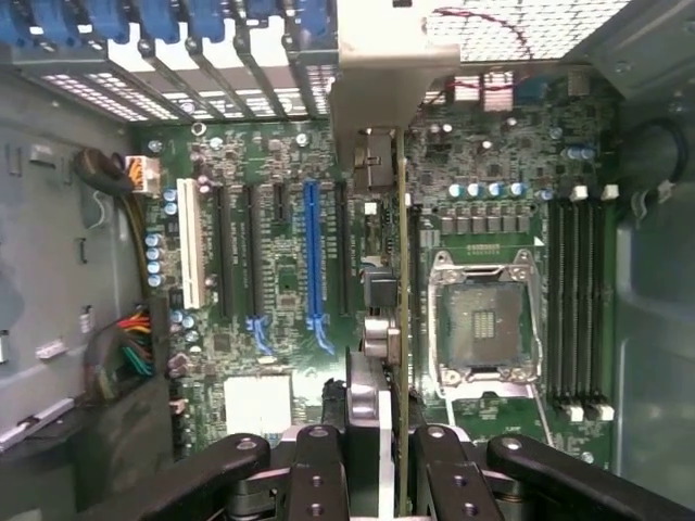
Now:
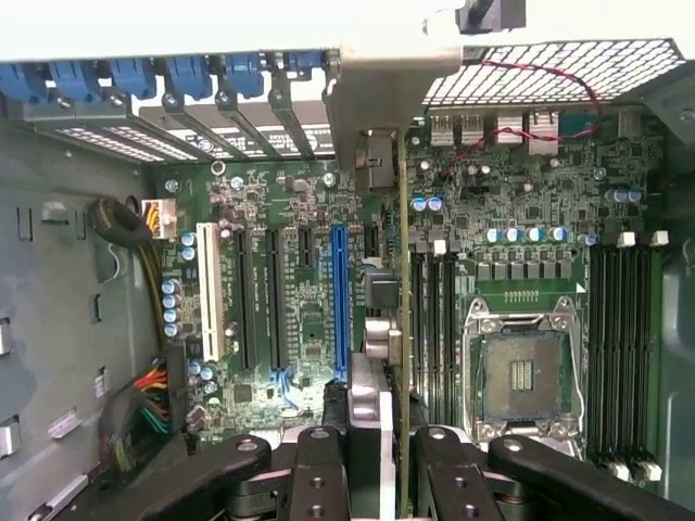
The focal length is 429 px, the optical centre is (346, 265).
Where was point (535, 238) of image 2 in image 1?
[496, 193]
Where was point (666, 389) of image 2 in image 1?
[619, 335]
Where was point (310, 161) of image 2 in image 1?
[284, 122]
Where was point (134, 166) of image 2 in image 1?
[118, 125]
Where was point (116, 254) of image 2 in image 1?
[101, 202]
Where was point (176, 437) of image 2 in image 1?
[158, 377]
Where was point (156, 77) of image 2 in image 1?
[131, 24]
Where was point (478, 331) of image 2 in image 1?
[442, 282]
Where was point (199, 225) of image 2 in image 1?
[179, 180]
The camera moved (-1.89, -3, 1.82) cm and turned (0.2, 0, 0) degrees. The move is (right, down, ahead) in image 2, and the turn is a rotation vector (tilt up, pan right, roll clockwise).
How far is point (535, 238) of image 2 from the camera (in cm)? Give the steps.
Match in image 1: (496, 193)
Lens distortion: small
With the camera's turn undone = (496, 193) rotated by (-0.2, 0, 0) degrees = (496, 195)
Disparity in y = 195 − 238 = -43 px
Pixels from centre = 195 − 265 = -70 px
Depth = (focal length × move down − pixels from centre × move ahead) ÷ disparity = (429 × (-3) − (-70) × 1.82) ÷ (-43) = (-1287 − (-127.4)) ÷ (-43) = -1159.6 ÷ (-43) = 27.0 cm
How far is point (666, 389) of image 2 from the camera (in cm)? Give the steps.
Match in image 1: (619, 335)
Lens distortion: small
With the camera's turn undone = (619, 335) rotated by (-0.2, 0, 0) degrees = (619, 337)
Disparity in y = 337 − 389 = -52 px
Pixels from centre = 337 − 265 = 72 px
Depth = (focal length × move down − pixels from centre × move ahead) ÷ disparity = (429 × (-3) − 72 × 1.82) ÷ (-52) = (-1287 − 131.04) ÷ (-52) = -1418.04 ÷ (-52) = 27.3 cm
